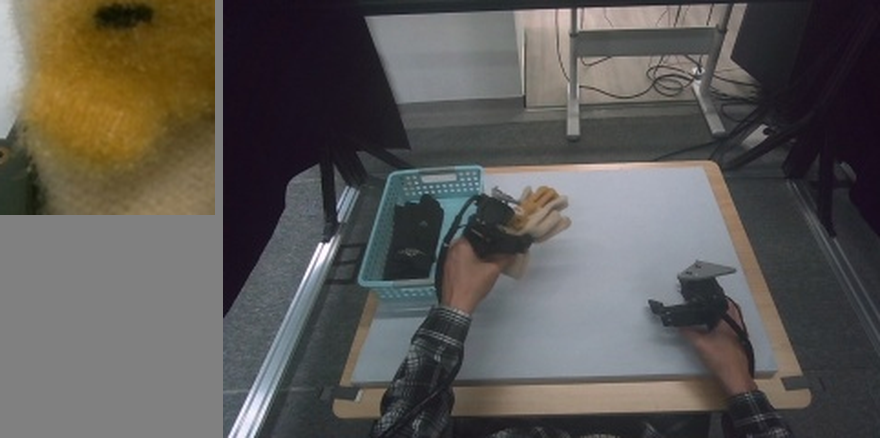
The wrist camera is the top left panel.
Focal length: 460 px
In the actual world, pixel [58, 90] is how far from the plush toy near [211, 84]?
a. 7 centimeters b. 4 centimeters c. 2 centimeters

c.

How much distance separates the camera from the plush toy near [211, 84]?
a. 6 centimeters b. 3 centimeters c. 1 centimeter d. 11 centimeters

a.

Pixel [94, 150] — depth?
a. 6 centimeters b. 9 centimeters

a.

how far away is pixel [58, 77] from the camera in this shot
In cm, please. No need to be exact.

6 centimeters

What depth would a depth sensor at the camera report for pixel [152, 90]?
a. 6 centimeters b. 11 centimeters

a.

